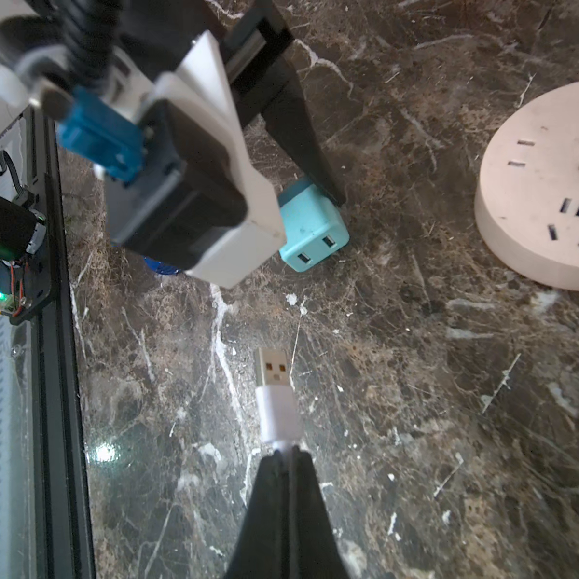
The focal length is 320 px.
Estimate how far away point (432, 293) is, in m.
0.198
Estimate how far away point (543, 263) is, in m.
0.158
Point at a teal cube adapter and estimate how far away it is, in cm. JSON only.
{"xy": [317, 234], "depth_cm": 18.7}
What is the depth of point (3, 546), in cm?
27.8
